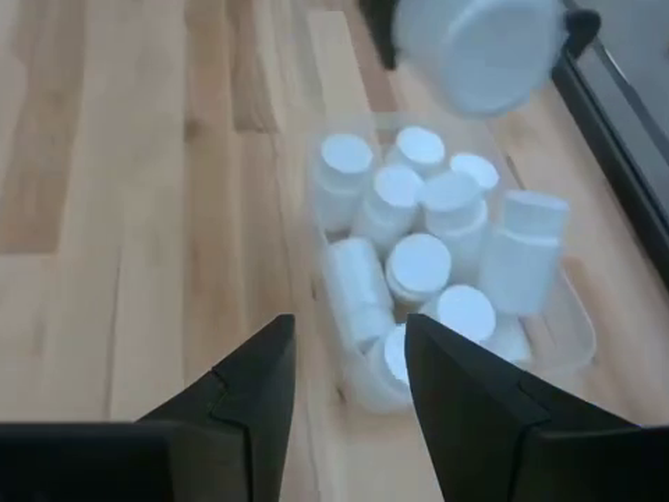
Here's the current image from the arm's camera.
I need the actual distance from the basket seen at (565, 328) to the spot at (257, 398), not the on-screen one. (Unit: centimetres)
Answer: They're about 35.6 centimetres apart.
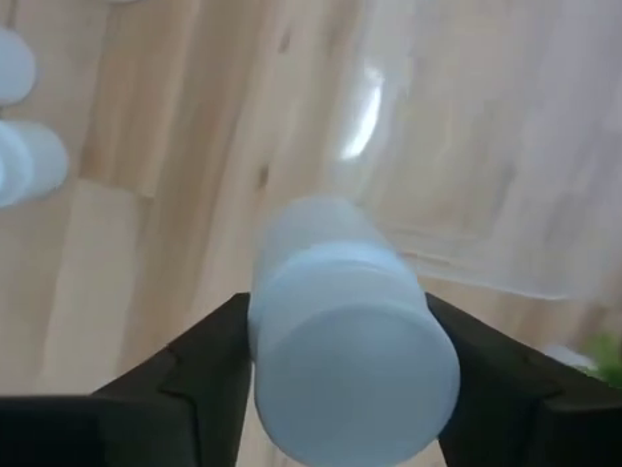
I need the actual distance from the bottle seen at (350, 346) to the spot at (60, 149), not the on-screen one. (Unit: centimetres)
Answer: They're about 21.7 centimetres apart.
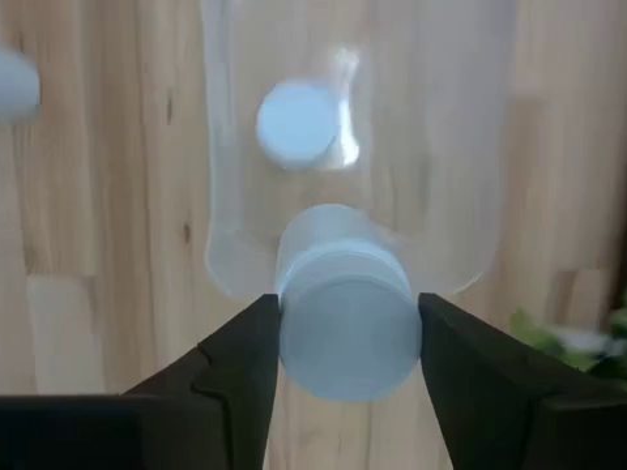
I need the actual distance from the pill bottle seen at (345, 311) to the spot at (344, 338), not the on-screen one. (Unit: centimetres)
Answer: They're about 0.7 centimetres apart.
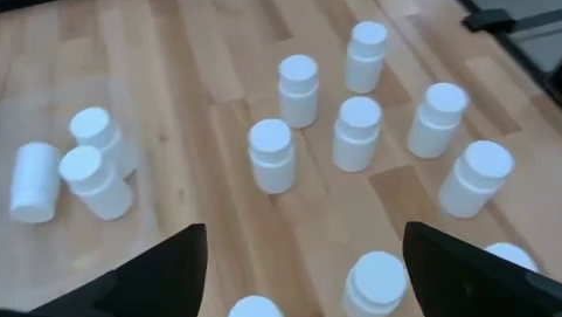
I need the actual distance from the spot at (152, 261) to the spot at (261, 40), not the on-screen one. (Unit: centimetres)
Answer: They're about 45.8 centimetres apart.
